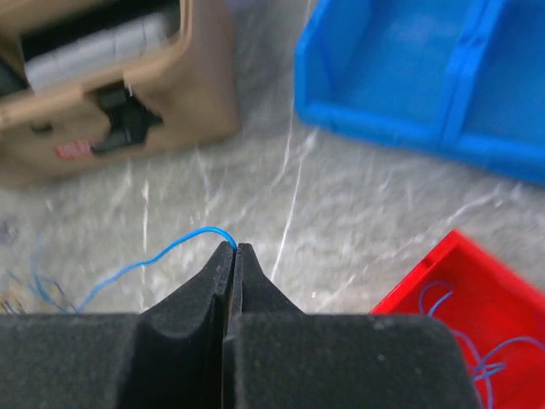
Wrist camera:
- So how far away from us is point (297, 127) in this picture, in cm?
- 46.5 cm
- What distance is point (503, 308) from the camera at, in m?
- 0.323 m
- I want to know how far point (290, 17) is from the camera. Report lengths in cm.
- 53.7 cm
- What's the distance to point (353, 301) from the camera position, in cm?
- 37.2 cm
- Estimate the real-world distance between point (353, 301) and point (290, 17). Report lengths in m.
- 0.407 m
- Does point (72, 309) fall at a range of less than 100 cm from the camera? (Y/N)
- Y
